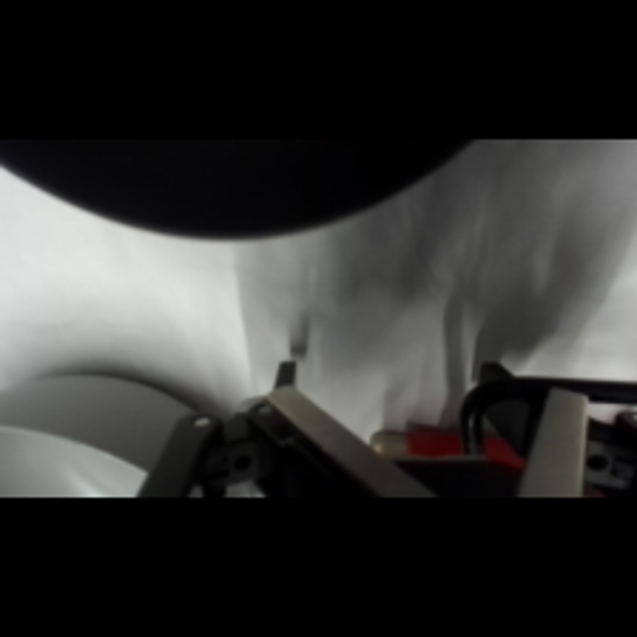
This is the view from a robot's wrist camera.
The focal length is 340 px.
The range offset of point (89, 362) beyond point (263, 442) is 9 cm.
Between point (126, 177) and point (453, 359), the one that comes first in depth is point (126, 177).
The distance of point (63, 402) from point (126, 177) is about 10 cm.
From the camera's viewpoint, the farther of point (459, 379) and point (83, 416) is point (459, 379).
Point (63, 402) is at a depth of 14 cm.
